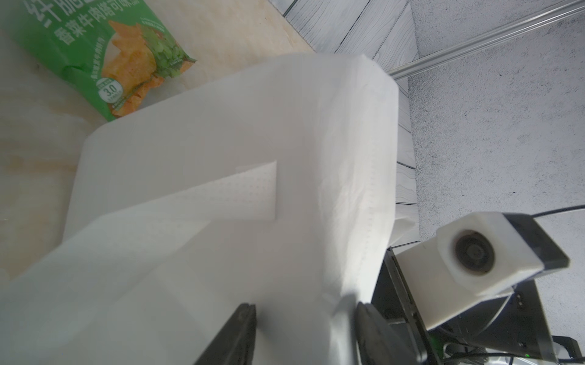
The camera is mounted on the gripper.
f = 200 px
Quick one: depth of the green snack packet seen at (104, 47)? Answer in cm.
Estimated at 18.2 cm.
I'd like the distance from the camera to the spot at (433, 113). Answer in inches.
The depth is 29.4 in.
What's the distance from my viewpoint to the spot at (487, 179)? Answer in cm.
Around 69.4 cm.
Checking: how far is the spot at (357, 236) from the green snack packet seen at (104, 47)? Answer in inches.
Estimated: 10.2 in.
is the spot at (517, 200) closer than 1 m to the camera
yep
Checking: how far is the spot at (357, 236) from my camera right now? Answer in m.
Maybe 0.089 m.
